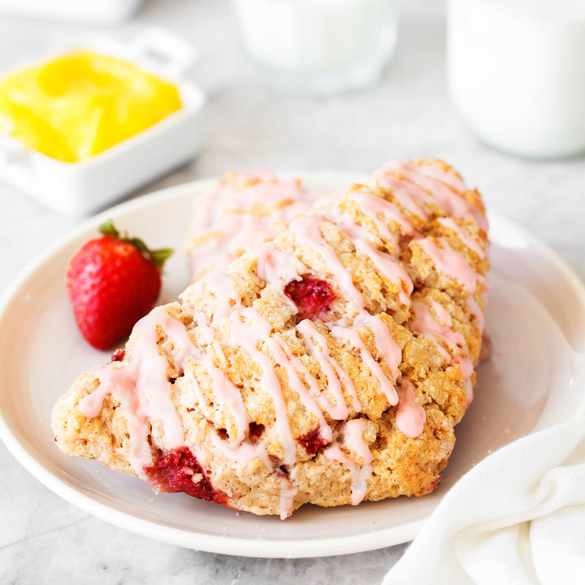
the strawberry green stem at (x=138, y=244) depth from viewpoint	13.0 inches
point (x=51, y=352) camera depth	12.3 inches
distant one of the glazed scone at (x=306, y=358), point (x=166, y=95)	point (x=166, y=95)
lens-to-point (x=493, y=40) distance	15.0 inches
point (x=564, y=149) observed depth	16.2 inches
